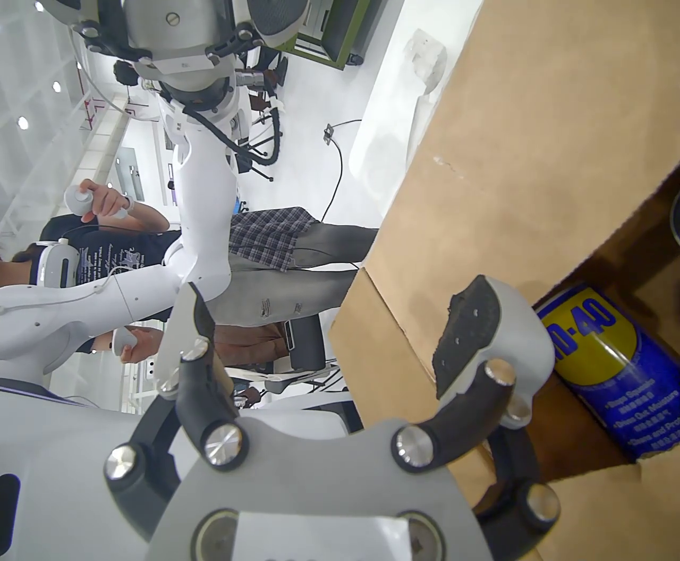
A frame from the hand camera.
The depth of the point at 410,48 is 35 cm.
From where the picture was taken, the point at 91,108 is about 418 cm away.
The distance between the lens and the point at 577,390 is 17 cm.
